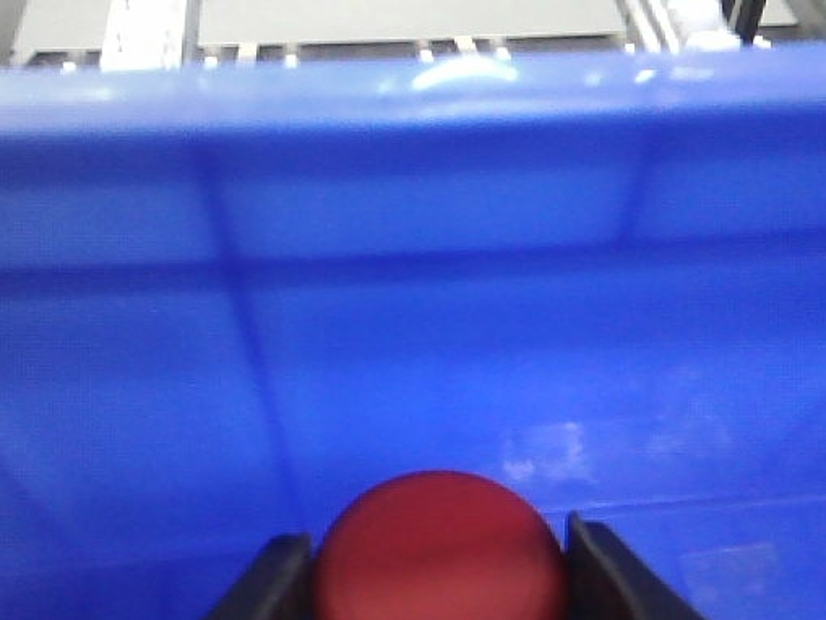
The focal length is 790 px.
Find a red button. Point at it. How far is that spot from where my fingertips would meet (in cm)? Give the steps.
Where the fingertips would meet: at (439, 588), depth ≈ 11.7 cm
Red button: at (440, 588), depth ≈ 10.4 cm
Forward = object depth - fingertip depth = 10.4 - 11.7 = -1.3 cm
Right of the fingertips ≈ 0.0 cm
Down from the fingertips ≈ -0.4 cm
Straight-line distance = √(forward² + right² + down²) = √((-1.3)² + 0.0² + (-0.4)²) = 1.4 cm
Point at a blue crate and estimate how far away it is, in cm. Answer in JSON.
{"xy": [635, 291], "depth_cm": 15.4}
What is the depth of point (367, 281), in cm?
14.4
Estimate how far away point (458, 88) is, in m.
0.126
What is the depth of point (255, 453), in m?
0.186
